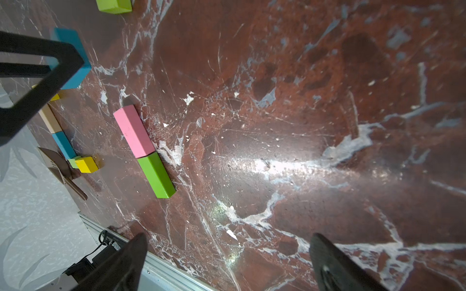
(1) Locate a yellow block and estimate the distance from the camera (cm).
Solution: column 87, row 164, 33.9 centimeters
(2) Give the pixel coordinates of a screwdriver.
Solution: There isn't a screwdriver in this view.
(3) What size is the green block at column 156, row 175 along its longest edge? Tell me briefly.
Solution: About 6.0 centimeters, I think.
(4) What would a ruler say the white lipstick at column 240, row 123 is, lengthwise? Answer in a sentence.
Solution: I don't see a white lipstick.
